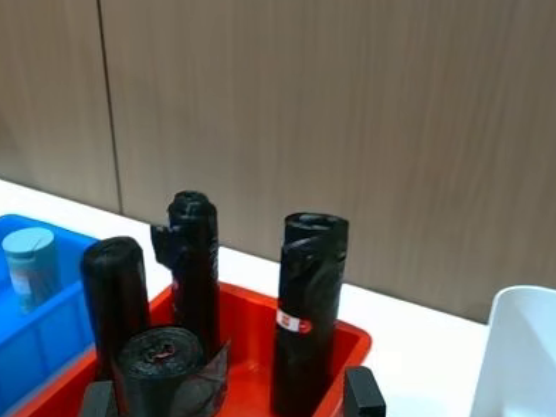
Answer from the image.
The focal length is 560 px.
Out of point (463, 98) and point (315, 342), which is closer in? That would be point (315, 342).
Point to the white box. (545, 365)
